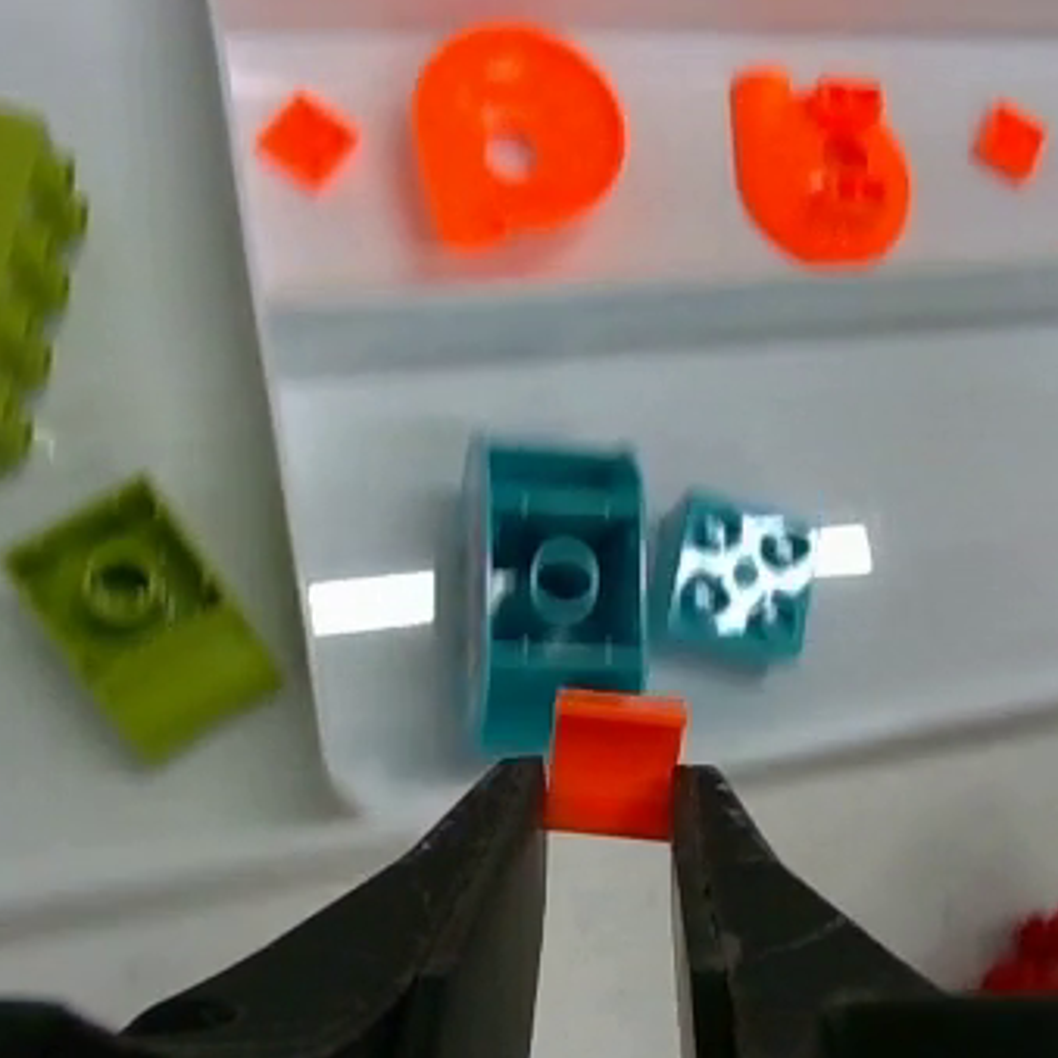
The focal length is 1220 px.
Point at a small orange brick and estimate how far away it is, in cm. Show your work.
Location: (613, 753)
Opposite edges: (605, 835), (623, 695)
Span in pixels = √((623 - 605)² + (835 - 695)²) = 141 px
True span ≈ 1.8 cm
Distance from the camera = focal length × true span / span in pixels = 1220 × 1.8 / 141 = 15.6 cm
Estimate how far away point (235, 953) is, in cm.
24.9
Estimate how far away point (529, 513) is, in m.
0.230
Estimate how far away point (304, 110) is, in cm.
26.7
